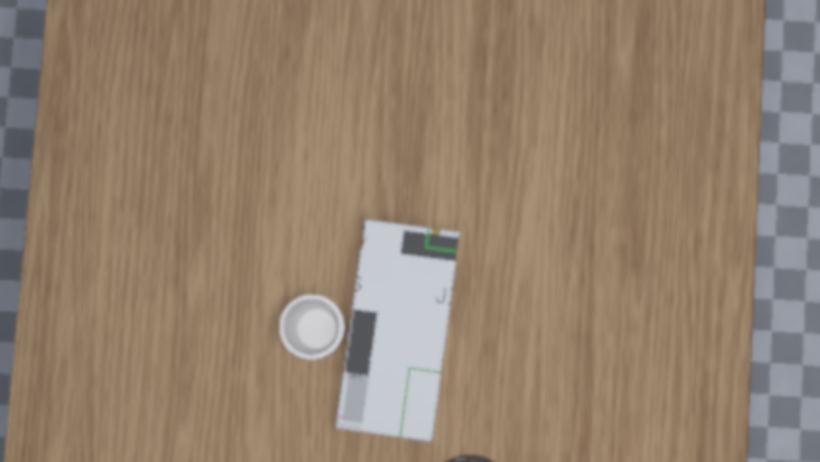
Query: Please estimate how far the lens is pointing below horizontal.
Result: 84°
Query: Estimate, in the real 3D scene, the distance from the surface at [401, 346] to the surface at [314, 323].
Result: 8.4 cm
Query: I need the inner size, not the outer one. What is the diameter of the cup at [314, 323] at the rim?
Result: 4.2 cm
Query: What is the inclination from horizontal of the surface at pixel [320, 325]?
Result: 1°
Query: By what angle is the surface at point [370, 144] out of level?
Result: 0°
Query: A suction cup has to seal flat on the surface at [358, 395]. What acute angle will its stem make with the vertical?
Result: 0°
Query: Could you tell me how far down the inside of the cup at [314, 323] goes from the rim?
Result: 4.8 cm
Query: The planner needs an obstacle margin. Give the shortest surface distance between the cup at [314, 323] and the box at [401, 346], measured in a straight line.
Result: 0.5 cm
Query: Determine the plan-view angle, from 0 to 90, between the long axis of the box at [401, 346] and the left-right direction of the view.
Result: 82°
